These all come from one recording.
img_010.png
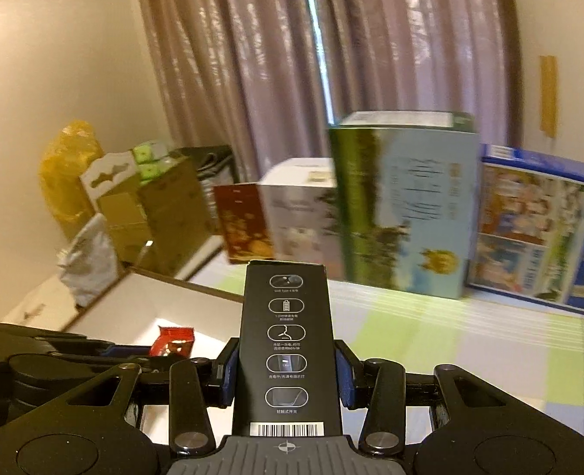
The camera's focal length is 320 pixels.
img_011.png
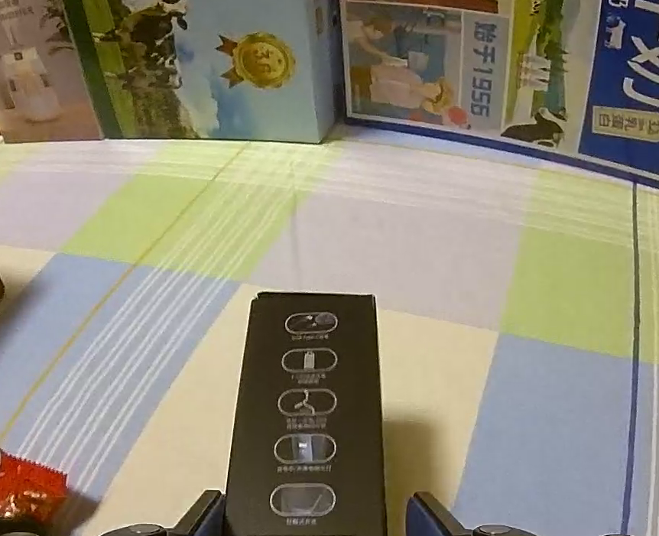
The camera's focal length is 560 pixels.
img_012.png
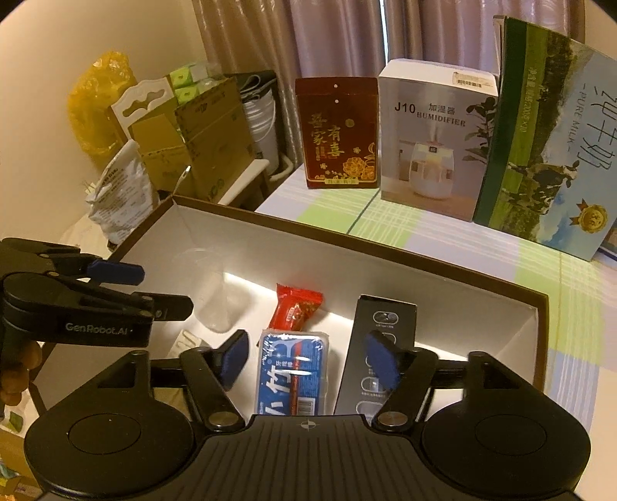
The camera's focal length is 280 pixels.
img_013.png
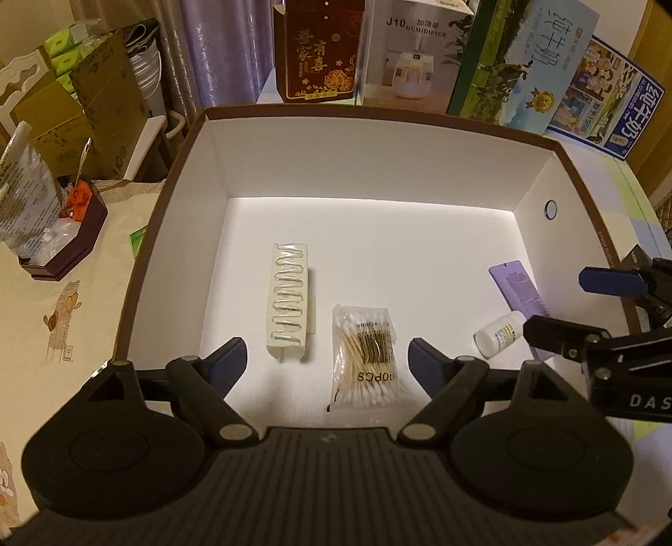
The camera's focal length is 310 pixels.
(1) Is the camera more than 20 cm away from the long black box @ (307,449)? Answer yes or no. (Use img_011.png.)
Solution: no
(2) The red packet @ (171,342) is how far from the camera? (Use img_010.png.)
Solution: 23.5 cm
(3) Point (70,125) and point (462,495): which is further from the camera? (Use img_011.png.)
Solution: point (70,125)
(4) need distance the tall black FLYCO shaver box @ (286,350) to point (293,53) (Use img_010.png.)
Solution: 144.0 cm
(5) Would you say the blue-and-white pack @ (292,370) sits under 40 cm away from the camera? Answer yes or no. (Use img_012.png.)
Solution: yes
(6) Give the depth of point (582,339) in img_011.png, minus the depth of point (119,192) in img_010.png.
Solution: -97.6 cm
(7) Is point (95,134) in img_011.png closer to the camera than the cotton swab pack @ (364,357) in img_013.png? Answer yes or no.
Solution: no
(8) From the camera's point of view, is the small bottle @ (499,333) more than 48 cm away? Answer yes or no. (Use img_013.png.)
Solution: no
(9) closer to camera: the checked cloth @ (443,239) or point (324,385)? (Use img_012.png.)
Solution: point (324,385)
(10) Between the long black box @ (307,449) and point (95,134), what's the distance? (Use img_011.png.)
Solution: 44.3 cm
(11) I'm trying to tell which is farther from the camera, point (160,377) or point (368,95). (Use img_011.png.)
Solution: point (368,95)
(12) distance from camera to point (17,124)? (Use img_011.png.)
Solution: 49.8 cm
